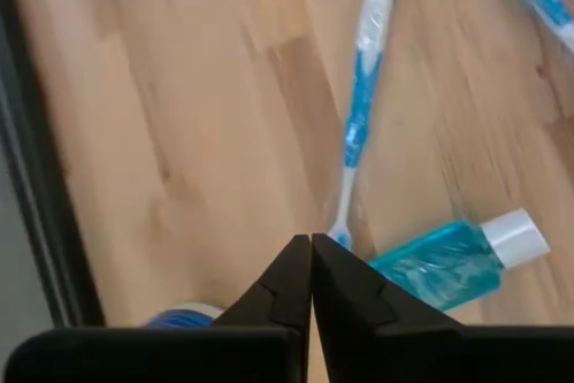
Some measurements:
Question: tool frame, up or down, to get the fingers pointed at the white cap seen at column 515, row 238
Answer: Shift down.

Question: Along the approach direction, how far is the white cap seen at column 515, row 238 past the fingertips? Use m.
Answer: 0.050 meters along the approach axis.

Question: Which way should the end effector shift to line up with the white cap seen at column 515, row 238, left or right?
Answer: Right, that's it.

